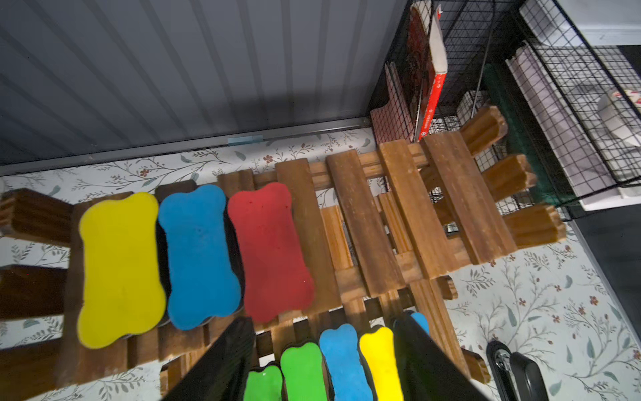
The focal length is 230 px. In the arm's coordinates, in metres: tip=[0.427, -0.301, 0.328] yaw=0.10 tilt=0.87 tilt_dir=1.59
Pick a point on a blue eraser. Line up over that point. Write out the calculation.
Blue eraser: at (205, 286)
Spot straight below the gripper: (314, 319)
Offset right in the picture ~ -0.059 m
Offset up in the picture ~ 0.017 m
Picture right, in the arm's axes = (cos(yaw), sin(yaw)) = (cos(0.10), sin(0.10)) = (0.995, 0.100)
Picture up, in the arm's axes = (-sin(yaw), cos(yaw)) = (-0.100, 0.995)
Move = offset right * picture right + offset up * picture up = -0.059 * (0.995, 0.100) + 0.017 * (-0.100, 0.995) = (-0.060, 0.011) m
New position = tip + move = (0.427, -0.301) + (-0.060, 0.011) = (0.367, -0.290) m
Distance to move = sqrt((-0.060)**2 + 0.011**2) = 0.061 m
Already lined up (within 0.02 m)? 0.061 >= 0.02, so no
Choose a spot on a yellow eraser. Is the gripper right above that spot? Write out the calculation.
Yellow eraser: at (123, 306)
Spot straight below the gripper: (314, 319)
Offset right in the picture ~ -0.096 m
Offset up in the picture ~ 0.008 m
Picture right, in the arm's axes = (cos(yaw), sin(yaw)) = (cos(0.10), sin(0.10)) = (0.995, 0.100)
Picture up, in the arm's axes = (-sin(yaw), cos(yaw)) = (-0.100, 0.995)
Move = offset right * picture right + offset up * picture up = -0.096 * (0.995, 0.100) + 0.008 * (-0.100, 0.995) = (-0.096, -0.002) m
New position = tip + move = (0.427, -0.301) + (-0.096, -0.002) = (0.331, -0.303) m
Distance to move = sqrt((-0.096)**2 + (-0.002)**2) = 0.096 m
Lined up (within 0.02 m)? 0.096 >= 0.02, so no
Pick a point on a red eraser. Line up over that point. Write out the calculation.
Red eraser: at (279, 281)
Spot straight below the gripper: (314, 319)
Offset right in the picture ~ -0.020 m
Offset up in the picture ~ 0.018 m
Picture right, in the arm's axes = (cos(yaw), sin(yaw)) = (cos(0.10), sin(0.10)) = (0.995, 0.100)
Picture up, in the arm's axes = (-sin(yaw), cos(yaw)) = (-0.100, 0.995)
Move = offset right * picture right + offset up * picture up = -0.020 * (0.995, 0.100) + 0.018 * (-0.100, 0.995) = (-0.022, 0.016) m
New position = tip + move = (0.427, -0.301) + (-0.022, 0.016) = (0.405, -0.285) m
Distance to move = sqrt((-0.022)**2 + 0.016**2) = 0.027 m
Already lined up (within 0.02 m)? 0.027 >= 0.02, so no
